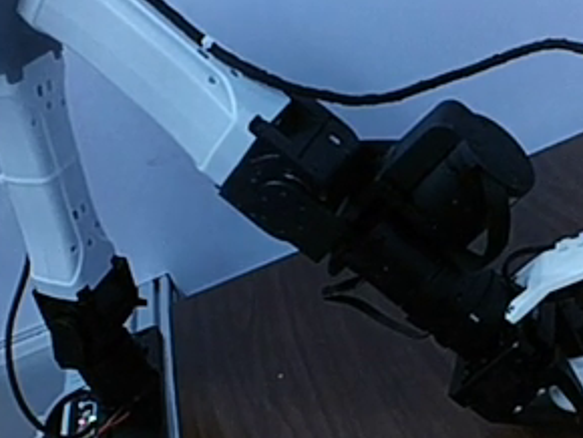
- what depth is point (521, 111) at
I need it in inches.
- 33.0 in.
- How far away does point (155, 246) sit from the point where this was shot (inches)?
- 33.0 in.
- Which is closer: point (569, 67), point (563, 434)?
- Point (563, 434).
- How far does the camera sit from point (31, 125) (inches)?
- 18.7 in.
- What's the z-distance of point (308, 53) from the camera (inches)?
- 30.1 in.
